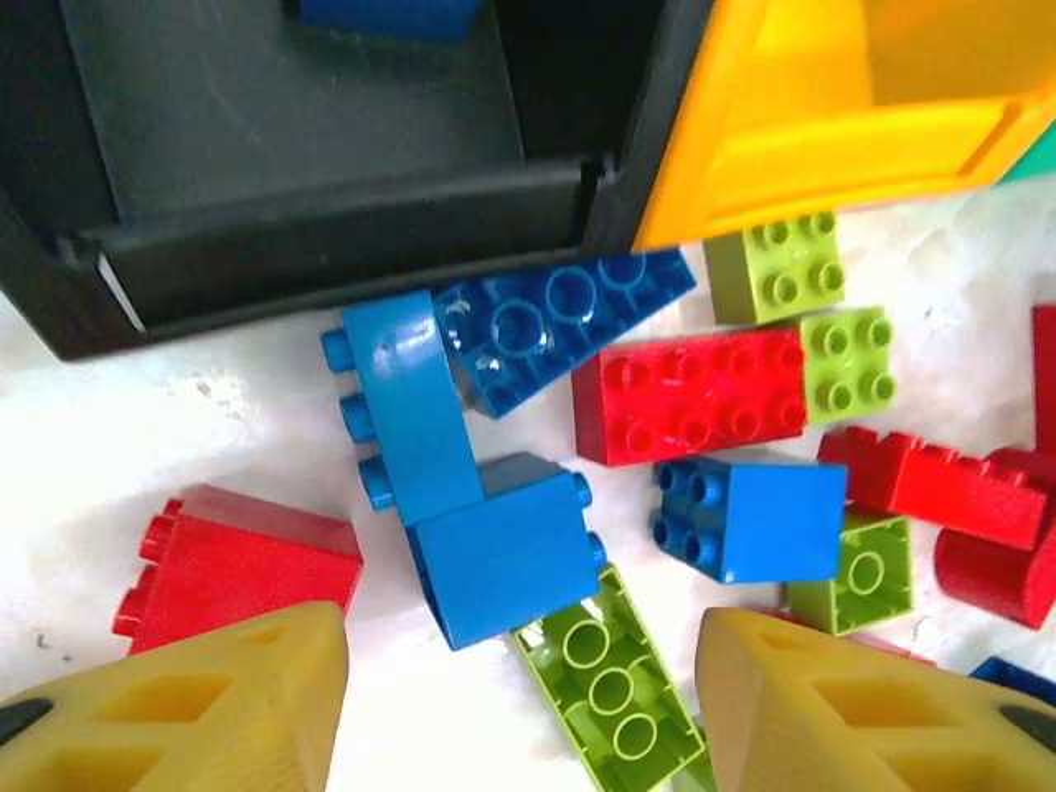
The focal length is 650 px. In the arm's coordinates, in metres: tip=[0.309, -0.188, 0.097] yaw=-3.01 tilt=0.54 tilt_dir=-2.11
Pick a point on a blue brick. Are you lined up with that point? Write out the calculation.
Blue brick: at (495, 553)
Where the gripper would land: (439, 548)
Error right in the picture ≈ 0.013 m
Error up in the picture ≈ -0.002 m
Picture right, in the arm's axes = (cos(yaw), sin(yaw)) = (cos(-3.01), sin(-3.01)) = (-0.991, -0.131)
Picture up, in the arm's axes = (-sin(yaw), cos(yaw)) = (0.131, -0.991)
Move = error right × picture right + error up × picture up = 0.013 × (-0.991, -0.131) + (-0.002) × (0.131, -0.991) = (-0.013, 0.000) m
Target = tip + move = (0.309, -0.188) + (-0.013, 0.000) = (0.296, -0.188) m
Length of the move = √((-0.013)² + 0.000²) = 0.013 m
Lined up (within 0.02 m)? 0.013 < 0.02, so yes
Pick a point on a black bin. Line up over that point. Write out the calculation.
Black bin: at (330, 248)
Where the gripper would land: (439, 548)
Error right in the picture ≈ -0.023 m
Error up in the picture ≈ 0.063 m
Picture right, in the arm's axes = (cos(yaw), sin(yaw)) = (cos(-3.01), sin(-3.01)) = (-0.991, -0.131)
Picture up, in the arm's axes = (-sin(yaw), cos(yaw)) = (0.131, -0.991)
Move = error right × picture right + error up × picture up = -0.023 × (-0.991, -0.131) + 0.063 × (0.131, -0.991) = (0.031, -0.059) m
Target = tip + move = (0.309, -0.188) + (0.031, -0.059) = (0.340, -0.247) m
Length of the move = √(0.031² + (-0.059)²) = 0.067 m
Lined up to begin with (within 0.02 m)? 0.067 ≥ 0.02, so no
